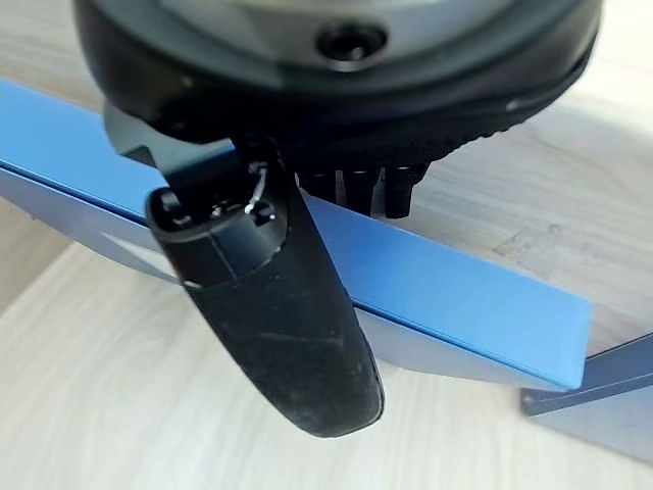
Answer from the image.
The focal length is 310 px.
Which has the larger depth value, the point at x=60, y=35 or the point at x=393, y=316?
The point at x=60, y=35.

What's the 3D distance the point at x=393, y=316 to the point at x=434, y=232?
Approximately 3.1 inches.

closer to camera: the point at x=344, y=270 or the point at x=291, y=380?
The point at x=291, y=380.

Between the point at x=434, y=232 and the point at x=224, y=339, which is at greater depth?
The point at x=434, y=232.

Please compute the straight-line distance between the point at x=291, y=380 and the point at x=60, y=35.
Approximately 7.3 inches.

Estimate the camera's range to the point at x=342, y=65.
Approximately 1.7 inches.

Give an estimate of the distance between the point at x=224, y=339 and the point at x=344, y=270.
Approximately 1.7 inches.

